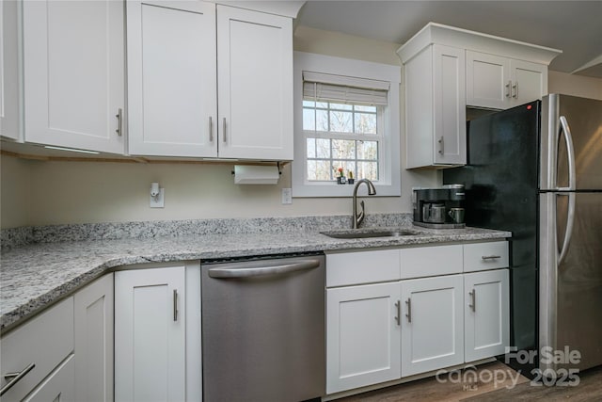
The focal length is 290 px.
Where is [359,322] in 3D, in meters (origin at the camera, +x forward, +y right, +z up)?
(1.56, 0.32, -0.65)

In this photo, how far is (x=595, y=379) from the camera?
1.75m

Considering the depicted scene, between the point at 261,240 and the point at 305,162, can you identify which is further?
the point at 305,162

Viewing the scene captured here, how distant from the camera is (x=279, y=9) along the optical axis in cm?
164

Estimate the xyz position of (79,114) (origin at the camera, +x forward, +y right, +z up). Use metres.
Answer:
(1.26, -0.96, 0.38)

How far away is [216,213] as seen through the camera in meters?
1.90

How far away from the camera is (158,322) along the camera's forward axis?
1.26m

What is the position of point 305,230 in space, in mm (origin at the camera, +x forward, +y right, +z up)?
(2035, 30, -204)

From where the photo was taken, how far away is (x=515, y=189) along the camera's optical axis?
1.80 meters

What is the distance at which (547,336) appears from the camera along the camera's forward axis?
5.47 ft

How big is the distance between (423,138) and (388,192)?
47 centimetres

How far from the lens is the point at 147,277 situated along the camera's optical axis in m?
1.25

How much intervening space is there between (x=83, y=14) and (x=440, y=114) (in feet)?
6.92

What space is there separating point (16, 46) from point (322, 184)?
5.55 ft

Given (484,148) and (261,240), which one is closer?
(261,240)

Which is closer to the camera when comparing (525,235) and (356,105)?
(525,235)

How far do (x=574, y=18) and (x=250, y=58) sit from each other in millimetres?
2403

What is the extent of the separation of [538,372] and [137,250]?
230 centimetres

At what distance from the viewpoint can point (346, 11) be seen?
1.97 meters

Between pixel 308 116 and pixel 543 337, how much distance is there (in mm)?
2028

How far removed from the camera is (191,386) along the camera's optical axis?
4.31ft
